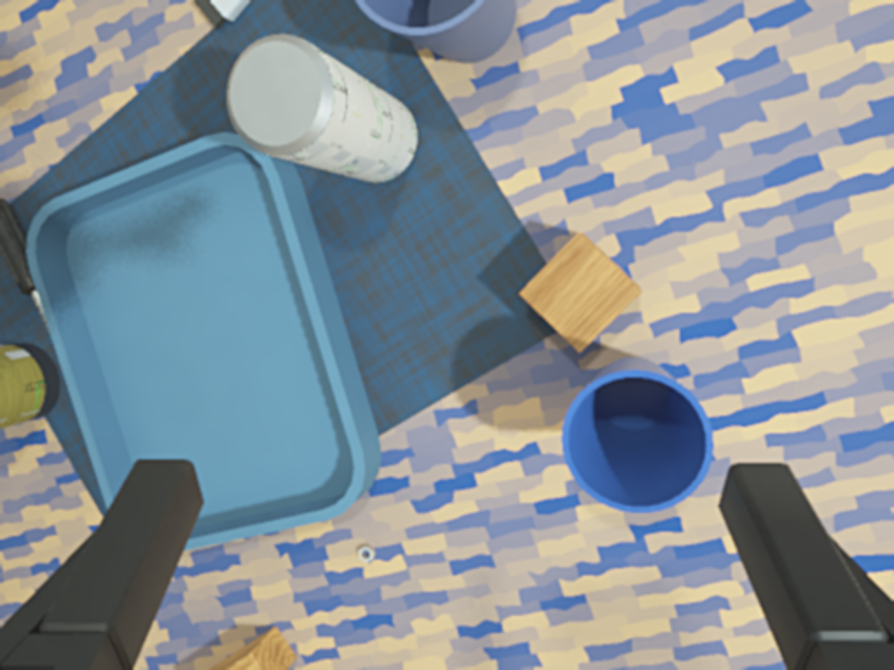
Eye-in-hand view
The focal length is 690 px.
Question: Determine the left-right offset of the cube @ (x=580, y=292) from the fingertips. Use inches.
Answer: right by 2.6 in

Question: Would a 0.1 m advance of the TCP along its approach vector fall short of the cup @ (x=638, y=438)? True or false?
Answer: true

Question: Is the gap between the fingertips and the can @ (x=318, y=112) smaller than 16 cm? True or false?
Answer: false

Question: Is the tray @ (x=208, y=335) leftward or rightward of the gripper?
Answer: left

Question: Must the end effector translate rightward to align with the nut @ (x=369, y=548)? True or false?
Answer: false

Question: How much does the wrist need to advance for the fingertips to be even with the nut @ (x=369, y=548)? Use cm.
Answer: 24.9 cm

